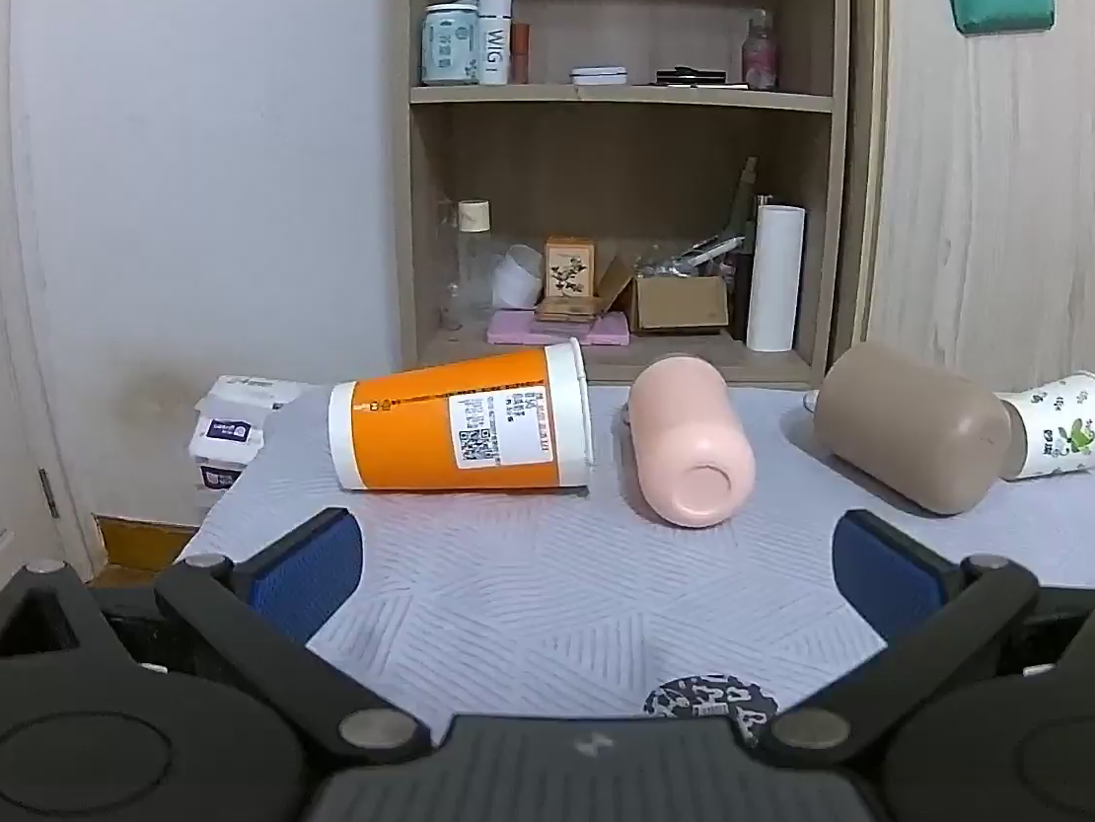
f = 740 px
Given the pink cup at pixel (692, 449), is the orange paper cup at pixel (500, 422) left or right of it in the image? Left.
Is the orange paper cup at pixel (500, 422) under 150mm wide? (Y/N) Y.
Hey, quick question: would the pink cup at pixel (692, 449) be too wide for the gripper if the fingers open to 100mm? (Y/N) N.
